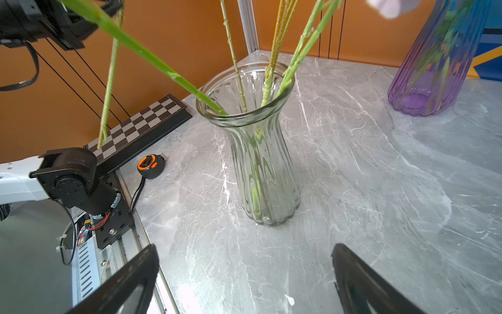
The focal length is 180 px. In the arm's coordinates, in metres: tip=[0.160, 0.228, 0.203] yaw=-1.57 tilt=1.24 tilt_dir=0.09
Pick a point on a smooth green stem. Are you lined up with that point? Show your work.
Smooth green stem: pixel (102, 18)
Where the gripper would land, going straight down: (280, 299)
Gap right in the picture: about -0.034 m
Gap up in the picture: about 0.057 m
Picture right, in the arm's axes = (cos(yaw), sin(yaw)) = (cos(-1.57), sin(-1.57)) = (0.001, -1.000)
Picture up, in the arm's axes = (-sin(yaw), cos(yaw)) = (1.000, 0.001)
Move = gap right * picture right + gap up * picture up = -0.034 * (0.001, -1.000) + 0.057 * (1.000, 0.001) = (0.057, 0.034) m
New position = tip + move = (0.160, 0.228) + (0.057, 0.034) = (0.217, 0.262) m
Distance to move = sqrt(0.057^2 + 0.034^2) = 0.066 m
Lined up (within 0.02 m)? 0.066 >= 0.02, so no
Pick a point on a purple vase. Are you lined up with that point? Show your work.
Purple vase: pixel (426, 85)
Where the gripper would land, going straight down: (280, 299)
Gap right in the picture: about 0.320 m
Gap up in the picture: about 0.281 m
Picture right, in the arm's axes = (cos(yaw), sin(yaw)) = (cos(-1.57), sin(-1.57)) = (0.001, -1.000)
Picture up, in the arm's axes = (-sin(yaw), cos(yaw)) = (1.000, 0.001)
Move = gap right * picture right + gap up * picture up = 0.320 * (0.001, -1.000) + 0.281 * (1.000, 0.001) = (0.281, -0.320) m
New position = tip + move = (0.160, 0.228) + (0.281, -0.320) = (0.441, -0.092) m
Distance to move = sqrt(0.281^2 + (-0.320)^2) = 0.426 m
Lined up (within 0.02 m)? 0.426 >= 0.02, so no
